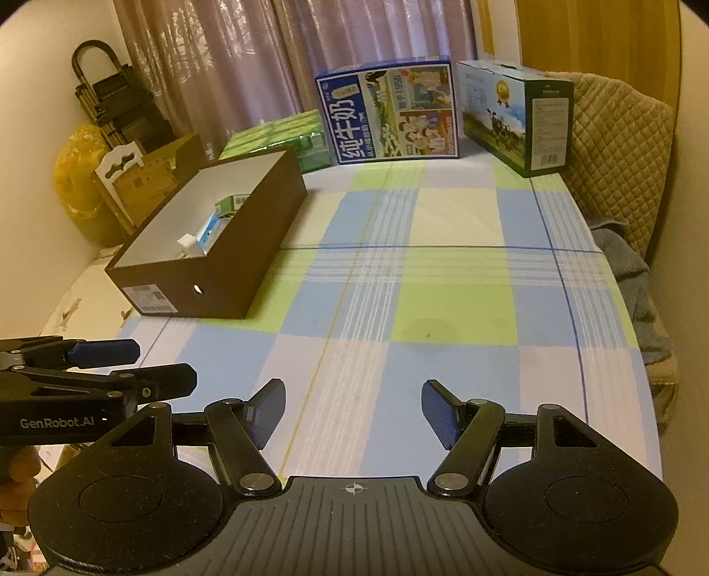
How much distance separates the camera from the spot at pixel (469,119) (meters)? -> 0.677 meters
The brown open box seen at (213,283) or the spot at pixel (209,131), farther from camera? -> the spot at pixel (209,131)
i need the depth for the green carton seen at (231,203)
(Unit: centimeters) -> 54.7 centimeters
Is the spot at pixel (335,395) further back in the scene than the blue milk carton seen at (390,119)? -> no
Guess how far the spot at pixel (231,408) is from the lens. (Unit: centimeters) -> 9.2 centimeters
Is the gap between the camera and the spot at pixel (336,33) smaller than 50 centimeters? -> no
